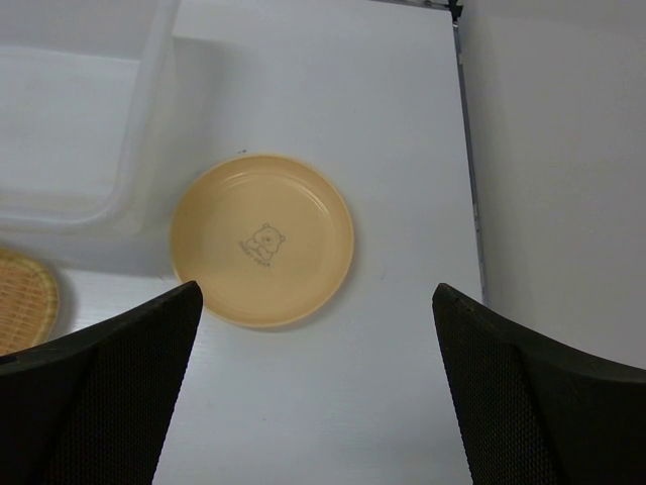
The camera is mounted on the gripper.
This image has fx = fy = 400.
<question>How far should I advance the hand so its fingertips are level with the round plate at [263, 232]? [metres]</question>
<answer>Around 0.216 metres to go.</answer>
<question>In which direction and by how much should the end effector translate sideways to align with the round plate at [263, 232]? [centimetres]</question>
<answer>Just about 7.3 centimetres to the left.</answer>
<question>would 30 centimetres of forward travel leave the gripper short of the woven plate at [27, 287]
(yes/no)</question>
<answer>no</answer>
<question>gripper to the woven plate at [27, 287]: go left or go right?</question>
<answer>Should be left.</answer>
